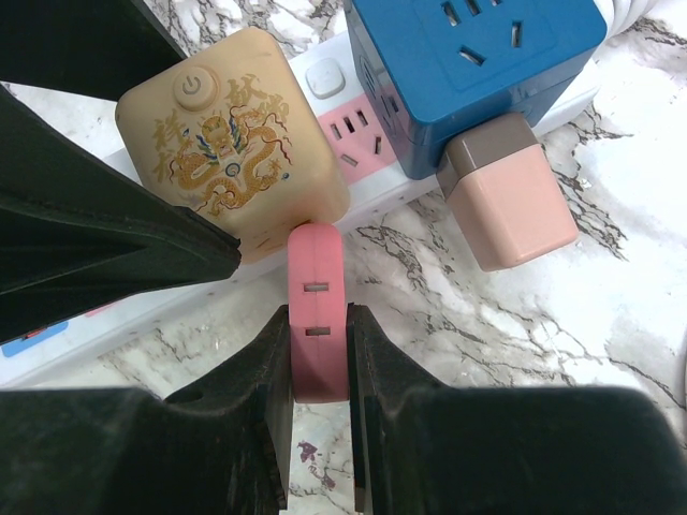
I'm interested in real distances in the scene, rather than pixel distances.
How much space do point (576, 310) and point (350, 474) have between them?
0.13m

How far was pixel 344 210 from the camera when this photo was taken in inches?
5.94

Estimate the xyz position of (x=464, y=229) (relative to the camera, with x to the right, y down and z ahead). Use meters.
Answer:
(0.041, -0.011, 0.149)

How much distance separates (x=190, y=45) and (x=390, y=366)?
21.8 cm

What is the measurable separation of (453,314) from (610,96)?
0.13m

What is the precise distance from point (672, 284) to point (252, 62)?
19.7cm

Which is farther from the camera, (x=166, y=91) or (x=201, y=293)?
(x=201, y=293)

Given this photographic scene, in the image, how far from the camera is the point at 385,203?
0.18 meters

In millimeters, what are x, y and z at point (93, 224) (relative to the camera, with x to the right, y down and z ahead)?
(-44, -6, 73)

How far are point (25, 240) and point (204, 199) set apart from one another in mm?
48

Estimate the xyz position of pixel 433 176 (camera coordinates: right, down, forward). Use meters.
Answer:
(0.035, -0.035, 0.173)

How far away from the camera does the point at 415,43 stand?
0.12 m

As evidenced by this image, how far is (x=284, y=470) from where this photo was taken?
111 mm

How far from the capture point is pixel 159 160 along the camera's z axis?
124 mm

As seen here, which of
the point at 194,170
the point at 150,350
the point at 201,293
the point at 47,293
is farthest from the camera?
the point at 150,350

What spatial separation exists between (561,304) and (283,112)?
0.15 m

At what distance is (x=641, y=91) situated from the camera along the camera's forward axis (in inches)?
7.75

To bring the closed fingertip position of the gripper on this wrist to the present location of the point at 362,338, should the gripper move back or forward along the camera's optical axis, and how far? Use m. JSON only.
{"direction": "back", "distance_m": 0.039}

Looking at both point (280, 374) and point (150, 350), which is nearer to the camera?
point (280, 374)

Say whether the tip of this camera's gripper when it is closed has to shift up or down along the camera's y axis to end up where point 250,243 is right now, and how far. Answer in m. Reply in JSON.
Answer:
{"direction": "up", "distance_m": 0.025}

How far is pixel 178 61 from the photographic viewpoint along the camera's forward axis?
0.446 ft

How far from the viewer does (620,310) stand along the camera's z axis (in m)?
0.19

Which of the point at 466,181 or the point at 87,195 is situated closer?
the point at 87,195

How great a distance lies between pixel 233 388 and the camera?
0.08m

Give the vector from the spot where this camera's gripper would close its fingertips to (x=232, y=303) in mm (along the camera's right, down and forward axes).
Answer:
(-51, 2, 60)

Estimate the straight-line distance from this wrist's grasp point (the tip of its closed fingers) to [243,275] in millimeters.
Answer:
68

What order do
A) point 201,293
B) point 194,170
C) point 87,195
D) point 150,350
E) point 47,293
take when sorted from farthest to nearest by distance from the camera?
point 150,350, point 201,293, point 194,170, point 47,293, point 87,195
